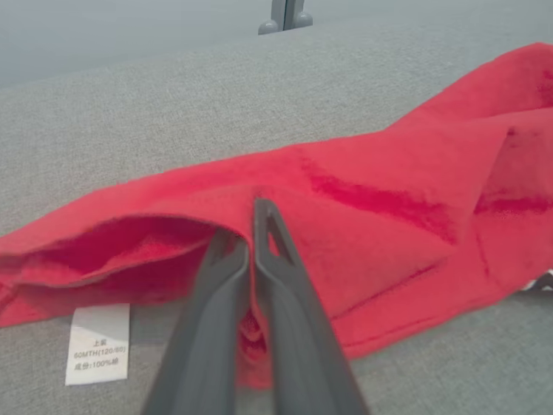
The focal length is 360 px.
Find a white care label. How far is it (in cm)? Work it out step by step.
Location: (99, 343)
Opposite edges: (97, 382), (98, 306)
Span in the image = √((98 − 97)² + (382 − 306)²) = 76 px
True span ≈ 3.2 cm
Depth = focal length × true span / span in the image = 360 × 3.2 / 76 = 15.2 cm
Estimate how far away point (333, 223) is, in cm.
13.5
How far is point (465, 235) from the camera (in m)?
0.176
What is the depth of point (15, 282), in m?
0.163
